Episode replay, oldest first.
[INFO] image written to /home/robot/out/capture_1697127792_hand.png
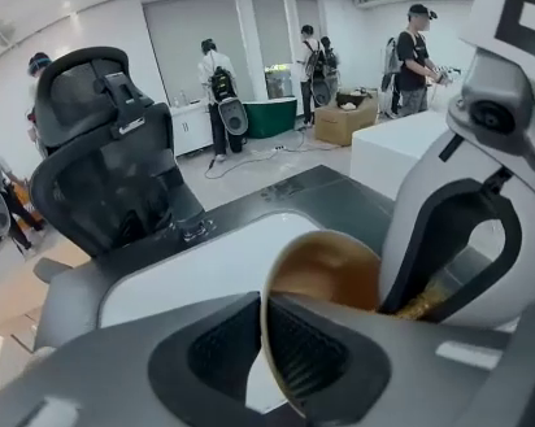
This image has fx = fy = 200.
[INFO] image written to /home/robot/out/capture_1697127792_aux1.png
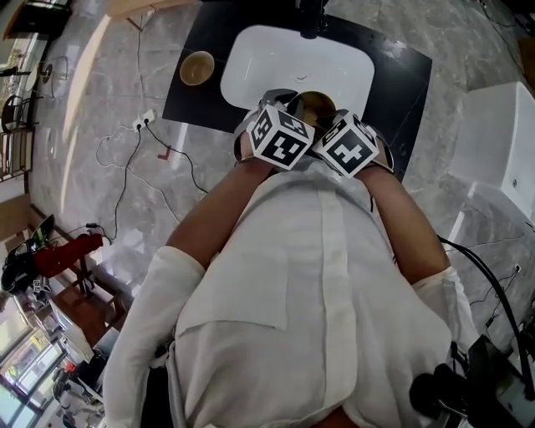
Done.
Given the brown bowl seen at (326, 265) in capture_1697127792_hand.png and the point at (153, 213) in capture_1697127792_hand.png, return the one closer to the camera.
brown bowl seen at (326, 265) in capture_1697127792_hand.png
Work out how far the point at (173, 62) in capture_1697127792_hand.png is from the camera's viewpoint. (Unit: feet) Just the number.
7.7
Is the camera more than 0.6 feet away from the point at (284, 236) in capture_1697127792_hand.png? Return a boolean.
true
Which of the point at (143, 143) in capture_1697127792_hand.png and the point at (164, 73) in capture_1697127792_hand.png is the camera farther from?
point at (164, 73) in capture_1697127792_hand.png
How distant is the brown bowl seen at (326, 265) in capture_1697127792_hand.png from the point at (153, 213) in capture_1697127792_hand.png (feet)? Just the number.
2.2
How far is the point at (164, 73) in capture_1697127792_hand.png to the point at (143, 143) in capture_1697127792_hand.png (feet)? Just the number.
9.8
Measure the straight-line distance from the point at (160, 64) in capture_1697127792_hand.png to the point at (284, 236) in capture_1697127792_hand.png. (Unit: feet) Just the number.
11.2
